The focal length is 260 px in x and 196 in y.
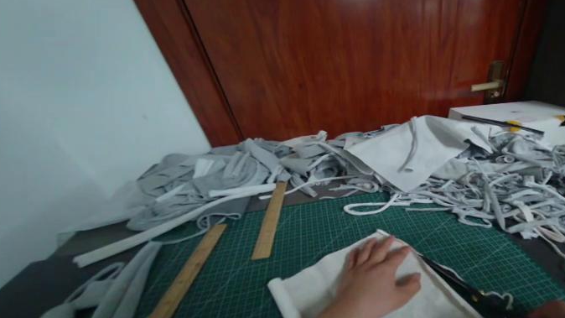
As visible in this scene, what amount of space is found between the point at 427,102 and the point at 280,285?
772mm

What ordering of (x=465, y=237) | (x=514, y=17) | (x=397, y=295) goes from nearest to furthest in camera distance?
(x=397, y=295)
(x=465, y=237)
(x=514, y=17)

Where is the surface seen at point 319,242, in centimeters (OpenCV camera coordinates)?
(6.2, 18.4, 45.2)

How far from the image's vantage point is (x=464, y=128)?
464 millimetres

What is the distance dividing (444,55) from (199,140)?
0.805 meters

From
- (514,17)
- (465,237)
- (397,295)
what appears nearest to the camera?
(397,295)

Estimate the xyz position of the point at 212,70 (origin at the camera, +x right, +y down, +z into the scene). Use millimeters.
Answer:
(-160, -303, 786)

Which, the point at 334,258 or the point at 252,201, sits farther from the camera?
the point at 252,201

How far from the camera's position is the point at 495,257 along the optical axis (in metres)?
0.316

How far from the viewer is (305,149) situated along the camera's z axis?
0.665m

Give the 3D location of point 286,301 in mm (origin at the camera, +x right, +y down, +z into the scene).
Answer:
(10, 237, 360)

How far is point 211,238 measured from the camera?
1.746 feet

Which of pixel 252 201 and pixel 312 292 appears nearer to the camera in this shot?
pixel 312 292

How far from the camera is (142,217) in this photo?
59.4 centimetres

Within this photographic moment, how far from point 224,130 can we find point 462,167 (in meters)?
0.671

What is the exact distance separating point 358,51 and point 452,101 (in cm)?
38.4

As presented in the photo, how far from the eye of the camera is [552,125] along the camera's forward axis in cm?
50.4

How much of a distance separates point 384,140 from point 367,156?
64 millimetres

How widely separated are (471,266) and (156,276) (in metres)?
0.452

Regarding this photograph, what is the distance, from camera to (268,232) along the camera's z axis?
1.660ft

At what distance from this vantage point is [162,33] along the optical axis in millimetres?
732

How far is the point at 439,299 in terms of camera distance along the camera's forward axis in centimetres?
29.5
